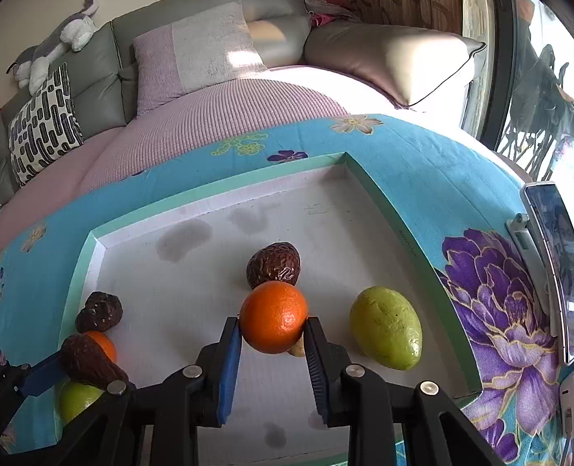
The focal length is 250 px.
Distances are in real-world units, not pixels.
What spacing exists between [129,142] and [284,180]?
0.438m

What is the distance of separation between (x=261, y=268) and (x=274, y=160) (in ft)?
0.583

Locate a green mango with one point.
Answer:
(386, 327)

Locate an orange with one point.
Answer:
(273,316)

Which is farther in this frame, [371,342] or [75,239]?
[75,239]

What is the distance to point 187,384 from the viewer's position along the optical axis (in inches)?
2.51

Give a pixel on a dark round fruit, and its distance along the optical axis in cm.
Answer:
[274, 263], 15.9 cm

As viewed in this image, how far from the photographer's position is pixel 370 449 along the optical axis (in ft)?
0.132

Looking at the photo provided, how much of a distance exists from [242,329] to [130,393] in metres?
0.060

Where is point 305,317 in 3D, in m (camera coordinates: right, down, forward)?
(0.009, 0.039, 0.111)

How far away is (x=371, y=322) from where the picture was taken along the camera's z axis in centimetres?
12.2

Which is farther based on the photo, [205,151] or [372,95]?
[372,95]

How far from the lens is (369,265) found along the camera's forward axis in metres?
0.183

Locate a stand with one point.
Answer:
(534,266)

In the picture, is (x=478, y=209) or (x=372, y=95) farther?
(x=372, y=95)

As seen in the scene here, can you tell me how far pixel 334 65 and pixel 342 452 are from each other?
0.806 metres

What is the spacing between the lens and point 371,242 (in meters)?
0.197

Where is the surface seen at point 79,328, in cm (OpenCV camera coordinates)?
(-17.4, 7.6, 14.5)

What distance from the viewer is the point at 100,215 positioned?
0.946 feet

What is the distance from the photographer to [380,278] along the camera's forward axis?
17.5 centimetres

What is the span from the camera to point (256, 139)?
342 mm
